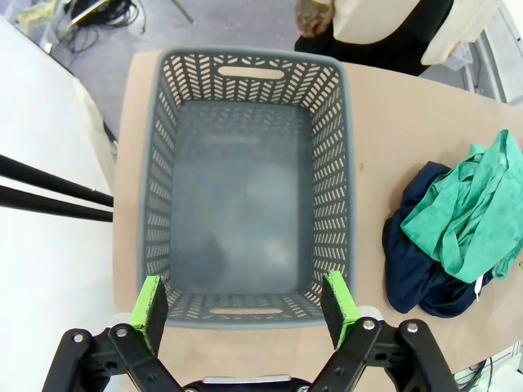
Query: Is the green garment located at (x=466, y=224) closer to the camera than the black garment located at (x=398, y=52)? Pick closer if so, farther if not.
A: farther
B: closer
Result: B
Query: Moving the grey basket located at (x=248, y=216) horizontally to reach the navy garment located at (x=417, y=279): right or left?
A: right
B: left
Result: A
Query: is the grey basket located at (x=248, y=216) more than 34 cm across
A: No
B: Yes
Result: A
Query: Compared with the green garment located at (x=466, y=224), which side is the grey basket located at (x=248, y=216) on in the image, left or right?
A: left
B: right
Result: A
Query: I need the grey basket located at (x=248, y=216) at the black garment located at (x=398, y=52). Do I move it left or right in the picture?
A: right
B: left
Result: A
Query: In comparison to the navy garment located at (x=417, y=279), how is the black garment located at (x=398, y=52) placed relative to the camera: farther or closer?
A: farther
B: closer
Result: A
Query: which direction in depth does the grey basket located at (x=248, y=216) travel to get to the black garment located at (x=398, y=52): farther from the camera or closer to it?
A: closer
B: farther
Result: B
